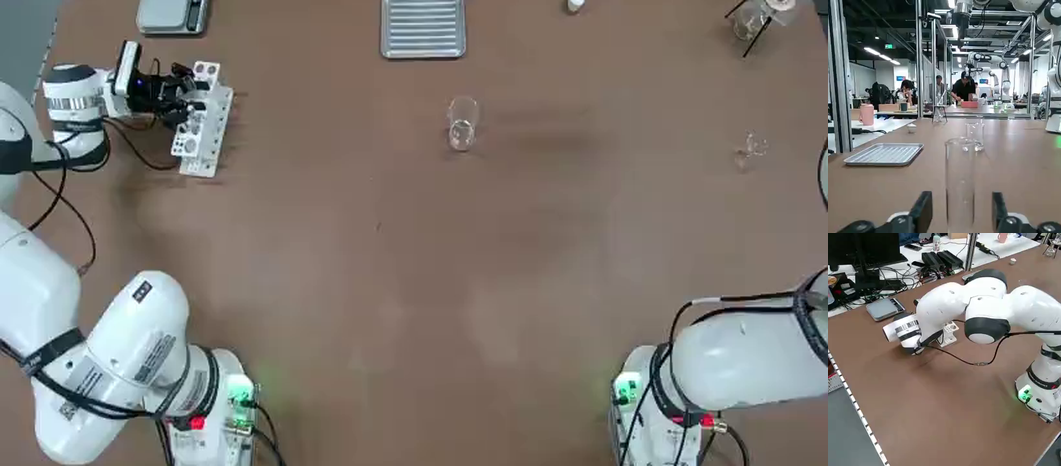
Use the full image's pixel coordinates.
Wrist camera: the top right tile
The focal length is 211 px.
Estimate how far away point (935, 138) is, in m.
1.03
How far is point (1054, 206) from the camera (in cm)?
40.5
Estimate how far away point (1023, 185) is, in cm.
50.1
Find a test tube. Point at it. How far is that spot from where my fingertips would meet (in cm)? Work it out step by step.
Where the fingertips would meet: pixel (962, 201), depth ≈ 15.6 cm
Test tube: pixel (960, 163), depth ≈ 13.2 cm
Ahead = object depth - fingertip depth = 13.2 - 15.6 = -2.4 cm
Right of the fingertips ≈ 0.0 cm
Down from the fingertips ≈ -3.2 cm
Straight-line distance = √(ahead² + right² + down²) = √((-2.4)² + 0.0² + (-3.2)²) = 4.0 cm
